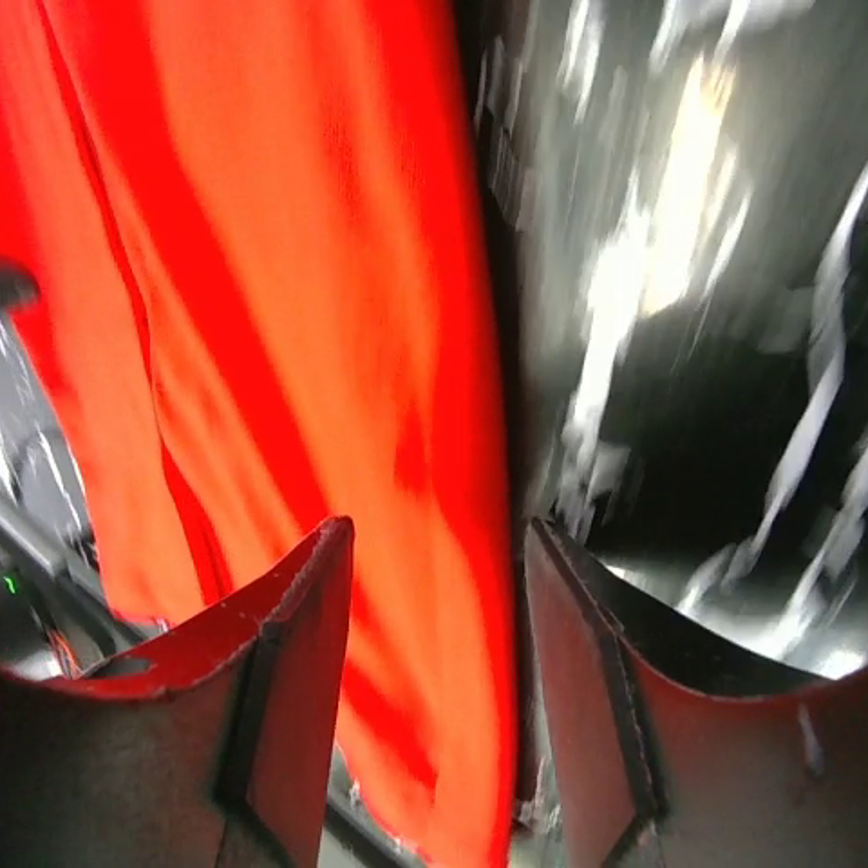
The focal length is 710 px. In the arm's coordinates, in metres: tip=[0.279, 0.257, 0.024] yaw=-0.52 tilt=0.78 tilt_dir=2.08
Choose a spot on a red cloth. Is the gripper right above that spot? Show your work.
Red cloth: pixel (228, 181)
Spot straight below the gripper: (458, 519)
Gap right in the picture ~ -0.072 m
Gap up in the picture ~ 0.064 m
Picture right, in the arm's axes = (cos(yaw), sin(yaw)) = (cos(-0.52), sin(-0.52)) = (0.868, -0.497)
Picture up, in the arm's axes = (-sin(yaw), cos(yaw)) = (0.497, 0.868)
Move = gap right * picture right + gap up * picture up = -0.072 * (0.868, -0.497) + 0.064 * (0.497, 0.868) = (-0.031, 0.091) m
Target = tip + move = (0.279, 0.257) + (-0.031, 0.091) = (0.248, 0.348) m
Distance to move = sqrt((-0.031)**2 + 0.091**2) = 0.096 m
Lined up (within 0.02 m)? 0.096 >= 0.02, so no
